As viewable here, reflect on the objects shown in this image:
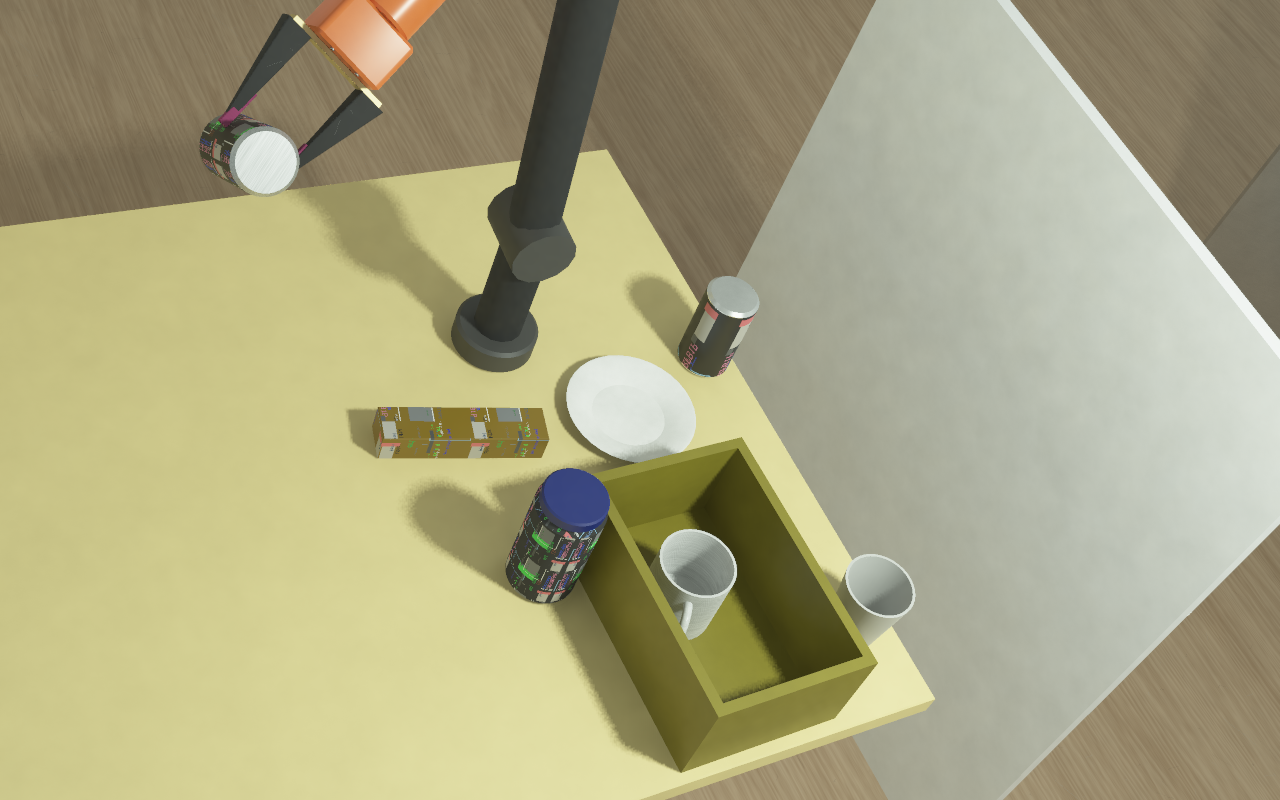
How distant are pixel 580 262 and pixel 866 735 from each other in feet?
3.147

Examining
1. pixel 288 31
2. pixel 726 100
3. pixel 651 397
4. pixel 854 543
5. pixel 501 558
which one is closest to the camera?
pixel 288 31

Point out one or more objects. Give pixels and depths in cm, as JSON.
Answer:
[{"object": "box", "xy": [459, 432], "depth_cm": 195.3}, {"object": "can", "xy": [250, 155], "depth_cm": 162.6}]

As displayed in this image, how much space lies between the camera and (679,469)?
1925 mm

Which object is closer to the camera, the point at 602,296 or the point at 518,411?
the point at 518,411

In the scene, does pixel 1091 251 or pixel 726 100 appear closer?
pixel 1091 251

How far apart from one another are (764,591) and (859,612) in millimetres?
115

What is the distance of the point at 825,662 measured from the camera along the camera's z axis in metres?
1.884

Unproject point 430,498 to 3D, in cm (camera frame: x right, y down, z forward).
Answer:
(-22.9, 10.8, 193.2)

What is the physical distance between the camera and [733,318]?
6.823ft

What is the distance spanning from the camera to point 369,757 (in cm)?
171.9

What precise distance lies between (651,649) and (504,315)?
44.3 cm

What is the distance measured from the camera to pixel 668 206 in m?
3.403

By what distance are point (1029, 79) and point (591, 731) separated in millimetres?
976

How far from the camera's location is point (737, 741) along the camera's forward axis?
1.815 metres

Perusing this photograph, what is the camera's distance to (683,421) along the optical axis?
2.095 metres

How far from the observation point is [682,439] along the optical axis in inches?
81.67

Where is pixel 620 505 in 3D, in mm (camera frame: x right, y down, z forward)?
(-21, 115, 1929)
